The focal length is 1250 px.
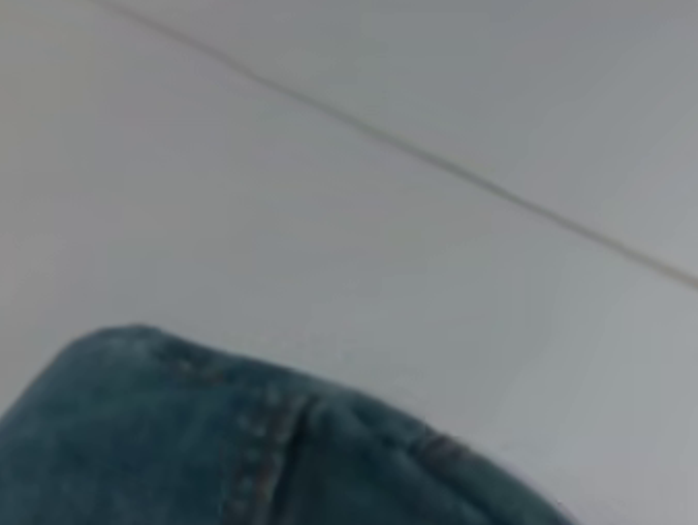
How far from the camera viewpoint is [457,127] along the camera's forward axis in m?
0.493

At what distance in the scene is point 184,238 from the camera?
1.468ft

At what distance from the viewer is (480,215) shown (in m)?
0.452

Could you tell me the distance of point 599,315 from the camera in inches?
16.20

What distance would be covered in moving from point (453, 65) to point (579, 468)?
0.716 ft

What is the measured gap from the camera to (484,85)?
51.5 centimetres

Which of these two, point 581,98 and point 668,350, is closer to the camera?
point 668,350

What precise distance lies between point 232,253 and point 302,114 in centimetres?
8.7

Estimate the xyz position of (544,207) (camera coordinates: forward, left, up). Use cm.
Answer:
(45.4, -7.1, 2.0)

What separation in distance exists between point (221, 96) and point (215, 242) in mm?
92

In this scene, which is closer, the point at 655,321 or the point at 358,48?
the point at 655,321

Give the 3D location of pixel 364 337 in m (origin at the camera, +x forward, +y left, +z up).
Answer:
(0.407, -0.005, -0.025)

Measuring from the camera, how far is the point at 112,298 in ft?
1.396

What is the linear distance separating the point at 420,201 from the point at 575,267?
65 mm

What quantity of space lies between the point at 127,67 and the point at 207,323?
16.3 cm

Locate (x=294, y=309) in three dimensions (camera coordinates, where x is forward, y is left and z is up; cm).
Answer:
(41.9, 1.8, -1.6)

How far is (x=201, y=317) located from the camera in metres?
0.417

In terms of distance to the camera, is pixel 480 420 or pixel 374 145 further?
pixel 374 145

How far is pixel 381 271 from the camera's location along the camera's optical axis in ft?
1.413

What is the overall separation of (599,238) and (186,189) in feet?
0.503

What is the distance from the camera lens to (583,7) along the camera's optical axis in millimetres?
559
